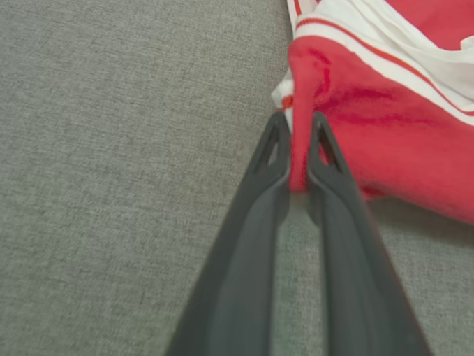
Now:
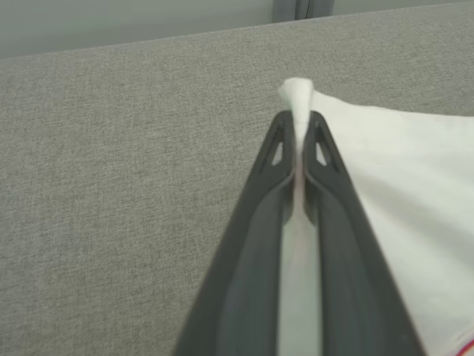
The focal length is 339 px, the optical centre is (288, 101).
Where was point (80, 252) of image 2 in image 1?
out of view
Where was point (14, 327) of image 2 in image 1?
out of view
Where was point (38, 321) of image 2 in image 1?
out of view
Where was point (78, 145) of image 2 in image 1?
out of view
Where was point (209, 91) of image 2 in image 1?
out of view
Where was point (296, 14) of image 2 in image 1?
out of view
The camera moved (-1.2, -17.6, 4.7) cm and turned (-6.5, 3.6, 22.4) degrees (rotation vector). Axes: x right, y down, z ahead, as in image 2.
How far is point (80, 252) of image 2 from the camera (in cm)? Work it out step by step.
In image 1: out of view, so can't triangulate
Depth by eye: about 16.6 cm
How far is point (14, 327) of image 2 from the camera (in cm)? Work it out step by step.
In image 1: out of view, so can't triangulate
Depth by eye: about 14.7 cm
